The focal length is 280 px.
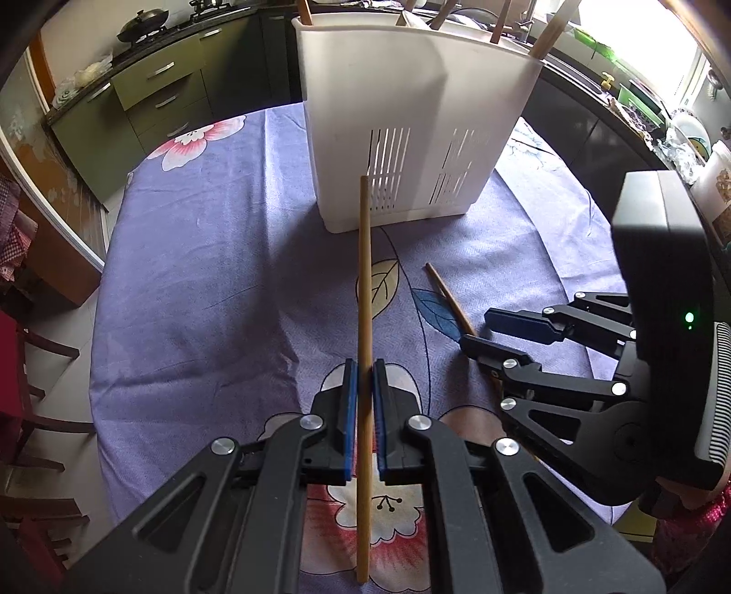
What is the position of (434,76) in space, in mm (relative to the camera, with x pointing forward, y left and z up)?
(105, -36, 112)

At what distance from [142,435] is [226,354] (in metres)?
0.10

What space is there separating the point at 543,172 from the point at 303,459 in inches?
15.64

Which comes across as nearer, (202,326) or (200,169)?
(202,326)

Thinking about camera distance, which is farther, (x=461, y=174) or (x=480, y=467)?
(x=461, y=174)

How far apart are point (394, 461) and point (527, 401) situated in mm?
76

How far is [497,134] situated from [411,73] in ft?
0.27

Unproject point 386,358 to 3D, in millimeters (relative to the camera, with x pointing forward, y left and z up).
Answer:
(180, -15, -39)

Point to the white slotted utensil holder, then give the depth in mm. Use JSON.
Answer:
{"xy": [411, 128], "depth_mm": 137}

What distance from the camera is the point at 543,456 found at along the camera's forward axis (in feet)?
0.27

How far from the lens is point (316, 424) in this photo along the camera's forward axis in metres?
0.08

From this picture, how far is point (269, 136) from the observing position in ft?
0.91

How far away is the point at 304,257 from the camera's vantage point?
0.682ft

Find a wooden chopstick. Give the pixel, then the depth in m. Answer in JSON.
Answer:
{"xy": [364, 274], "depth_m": 0.138}

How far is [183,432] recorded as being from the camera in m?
0.15

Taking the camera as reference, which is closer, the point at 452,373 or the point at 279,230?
the point at 452,373

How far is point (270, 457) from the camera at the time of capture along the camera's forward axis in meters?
0.06

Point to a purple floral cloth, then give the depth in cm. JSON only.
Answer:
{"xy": [206, 274], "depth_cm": 19.9}

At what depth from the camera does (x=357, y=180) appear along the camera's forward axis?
0.17 metres

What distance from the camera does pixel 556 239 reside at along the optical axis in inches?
9.30
